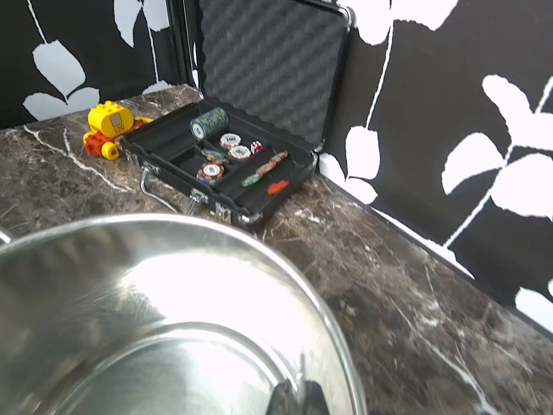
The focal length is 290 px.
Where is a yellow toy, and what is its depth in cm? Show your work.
Position in the image: (112, 120)
Edge pixels: (103, 156), (124, 107)
Size in pixels = sqrt((124 - 103)^2 + (156 - 107)^2) = 53 px
True size: about 8.8 cm
Distance = focal length * true size / size in pixels = 290 * 8.8 / 53 = 48.2 cm
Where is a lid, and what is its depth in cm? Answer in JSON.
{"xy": [269, 38], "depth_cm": 47.9}
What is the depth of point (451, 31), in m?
0.345
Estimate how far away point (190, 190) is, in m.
0.450
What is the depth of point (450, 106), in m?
0.381
